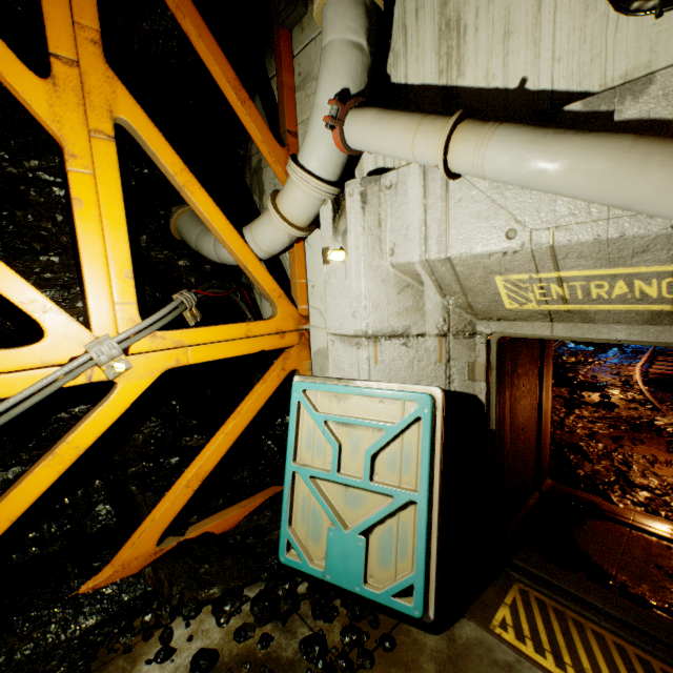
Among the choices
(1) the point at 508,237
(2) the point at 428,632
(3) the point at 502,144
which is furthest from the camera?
(2) the point at 428,632

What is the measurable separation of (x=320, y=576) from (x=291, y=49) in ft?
20.2

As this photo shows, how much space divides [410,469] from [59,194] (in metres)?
5.19

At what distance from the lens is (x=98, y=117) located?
121 inches

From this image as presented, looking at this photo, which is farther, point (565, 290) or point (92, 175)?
point (92, 175)

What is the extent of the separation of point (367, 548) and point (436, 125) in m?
3.60

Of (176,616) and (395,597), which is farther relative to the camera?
(176,616)

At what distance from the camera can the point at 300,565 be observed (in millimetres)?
3359

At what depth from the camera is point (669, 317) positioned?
224cm

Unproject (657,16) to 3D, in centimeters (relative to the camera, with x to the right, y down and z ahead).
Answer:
(186, -185, 195)

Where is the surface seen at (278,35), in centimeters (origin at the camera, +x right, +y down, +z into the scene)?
(-74, -383, 427)

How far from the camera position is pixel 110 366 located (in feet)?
10.5

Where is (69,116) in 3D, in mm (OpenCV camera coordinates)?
(-2329, -1924, 2939)

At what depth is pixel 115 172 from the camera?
10.4ft

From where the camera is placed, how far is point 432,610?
286 centimetres

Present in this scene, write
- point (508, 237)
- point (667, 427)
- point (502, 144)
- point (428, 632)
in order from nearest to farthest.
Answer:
point (502, 144) → point (508, 237) → point (428, 632) → point (667, 427)

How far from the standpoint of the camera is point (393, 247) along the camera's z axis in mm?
3244

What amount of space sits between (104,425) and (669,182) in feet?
14.6

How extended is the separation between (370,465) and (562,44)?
356 cm

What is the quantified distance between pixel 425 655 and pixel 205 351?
348cm

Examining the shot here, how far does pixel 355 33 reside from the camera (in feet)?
9.63

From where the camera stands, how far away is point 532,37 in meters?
2.45

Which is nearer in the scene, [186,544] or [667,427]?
[186,544]
